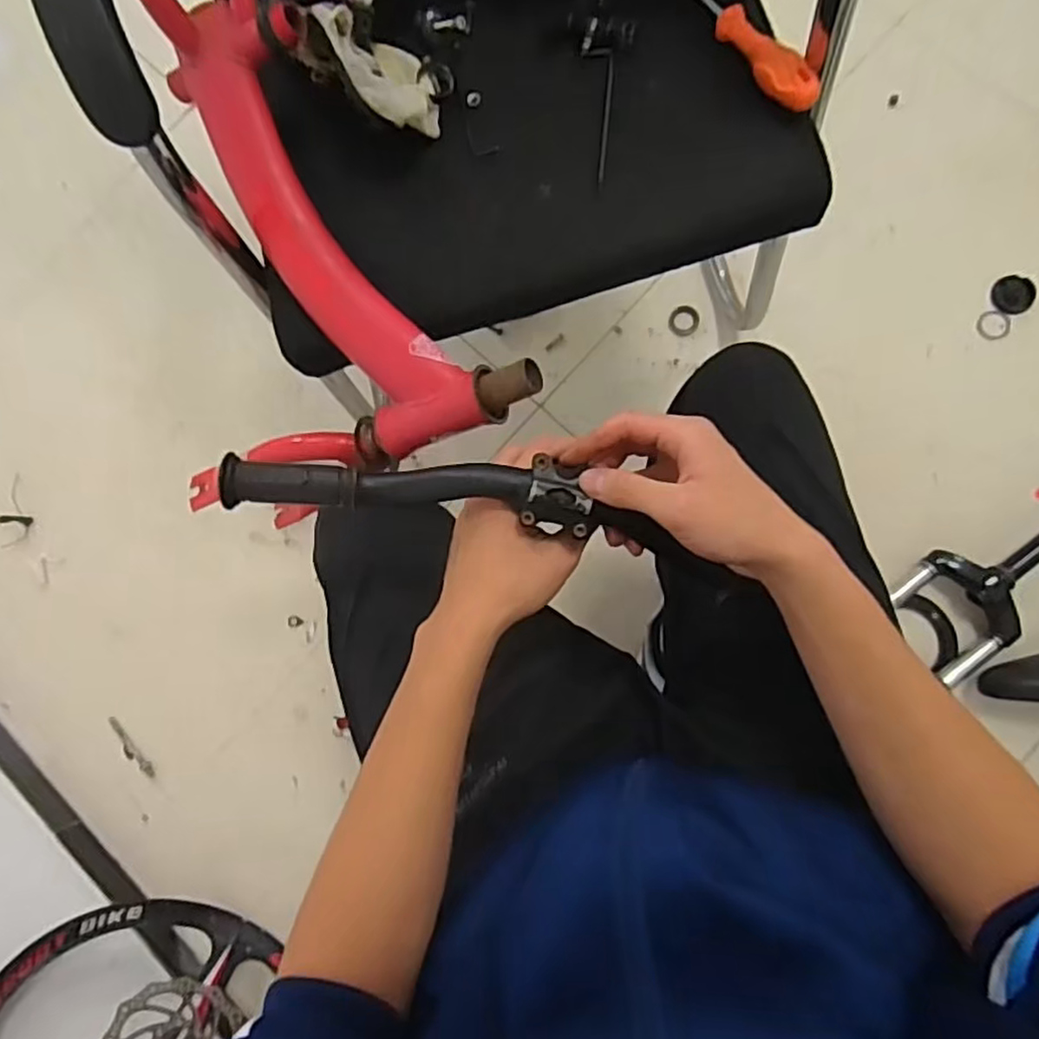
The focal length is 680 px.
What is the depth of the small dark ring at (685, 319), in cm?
100.2
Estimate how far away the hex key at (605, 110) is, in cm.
56.5
